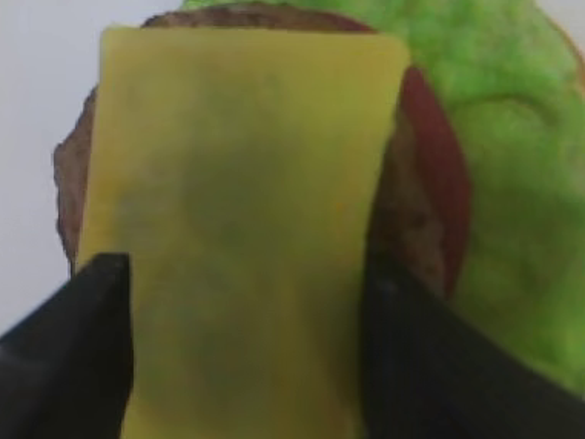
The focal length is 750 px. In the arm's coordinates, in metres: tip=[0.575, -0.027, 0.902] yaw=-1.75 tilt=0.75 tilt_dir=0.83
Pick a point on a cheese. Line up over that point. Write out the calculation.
Cheese: pixel (229, 270)
Where the gripper would land: (256, 304)
Error right in the picture: about -0.006 m
Error up in the picture: about 0.005 m
Picture right, in the arm's axes = (cos(yaw), sin(yaw)) = (cos(-1.75), sin(-1.75)) = (-0.178, -0.984)
Picture up, in the arm's axes = (-sin(yaw), cos(yaw)) = (0.984, -0.178)
Move = error right * picture right + error up * picture up = -0.006 * (-0.178, -0.984) + 0.005 * (0.984, -0.178) = (0.006, 0.005) m
Target = tip + move = (0.575, -0.027) + (0.006, 0.005) = (0.581, -0.022) m
Distance to move = sqrt(0.006^2 + 0.005^2) = 0.008 m
Lined up before moving (within 0.02 m)? 0.008 < 0.02, so yes
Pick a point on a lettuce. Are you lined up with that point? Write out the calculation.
Lettuce: pixel (501, 178)
Where the gripper would land: (256, 304)
Error right in the picture: about 0.029 m
Error up in the picture: about 0.021 m
Picture right, in the arm's axes = (cos(yaw), sin(yaw)) = (cos(-1.75), sin(-1.75)) = (-0.178, -0.984)
Picture up, in the arm's axes = (-sin(yaw), cos(yaw)) = (0.984, -0.178)
Move = error right * picture right + error up * picture up = 0.029 * (-0.178, -0.984) + 0.021 * (0.984, -0.178) = (0.016, -0.032) m
Target = tip + move = (0.575, -0.027) + (0.016, -0.032) = (0.591, -0.059) m
Distance to move = sqrt(0.016^2 + (-0.032)^2) = 0.036 m
Lined up (within 0.02 m)? 0.036 >= 0.02, so no
